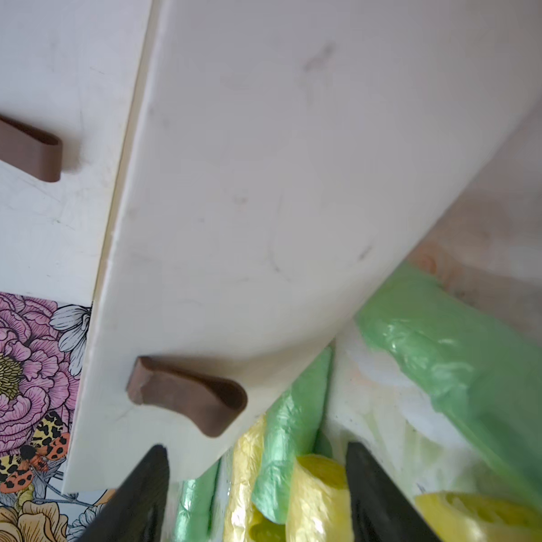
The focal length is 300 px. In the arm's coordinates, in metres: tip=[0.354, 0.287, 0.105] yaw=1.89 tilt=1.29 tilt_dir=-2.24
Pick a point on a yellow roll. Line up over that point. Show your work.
Yellow roll: at (319, 509)
Spot straight below the gripper: (448, 456)
Offset right in the picture ~ -0.061 m
Offset up in the picture ~ -0.024 m
Picture right, in the arm's axes = (cos(yaw), sin(yaw)) = (cos(1.89), sin(1.89)) = (-0.314, 0.949)
Picture up, in the arm's axes = (-sin(yaw), cos(yaw)) = (-0.949, -0.314)
Move = offset right * picture right + offset up * picture up = -0.061 * (-0.314, 0.949) + (-0.024) * (-0.949, -0.314) = (0.042, -0.050) m
Goal = tip + move = (0.354, 0.287) + (0.042, -0.050) = (0.396, 0.237) m
Length of the move = sqrt(0.042**2 + (-0.050)**2) = 0.065 m
Already lined up (within 0.02 m)? 0.065 >= 0.02, so no
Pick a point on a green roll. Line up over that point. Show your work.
Green roll: at (295, 414)
Spot straight below the gripper: (448, 456)
Offset right in the picture ~ -0.080 m
Offset up in the picture ~ 0.020 m
Picture right, in the arm's axes = (cos(yaw), sin(yaw)) = (cos(1.89), sin(1.89)) = (-0.314, 0.949)
Picture up, in the arm's axes = (-sin(yaw), cos(yaw)) = (-0.949, -0.314)
Move = offset right * picture right + offset up * picture up = -0.080 * (-0.314, 0.949) + 0.020 * (-0.949, -0.314) = (0.006, -0.082) m
Goal = tip + move = (0.354, 0.287) + (0.006, -0.082) = (0.360, 0.205) m
Length of the move = sqrt(0.006**2 + (-0.082)**2) = 0.082 m
Already lined up (within 0.02 m)? 0.082 >= 0.02, so no
